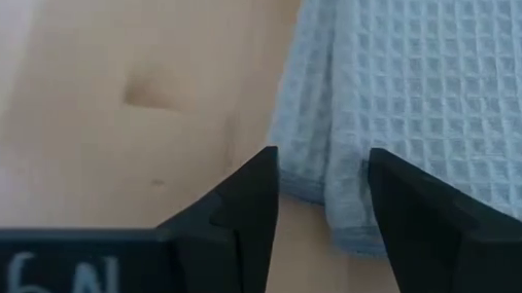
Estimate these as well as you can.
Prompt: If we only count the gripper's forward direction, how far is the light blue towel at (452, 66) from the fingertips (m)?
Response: 0.032 meters

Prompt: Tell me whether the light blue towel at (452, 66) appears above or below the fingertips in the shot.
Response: above

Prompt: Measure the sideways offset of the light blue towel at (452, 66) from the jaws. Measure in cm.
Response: right 5.1 centimeters

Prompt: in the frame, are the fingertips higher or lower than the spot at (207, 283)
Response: higher

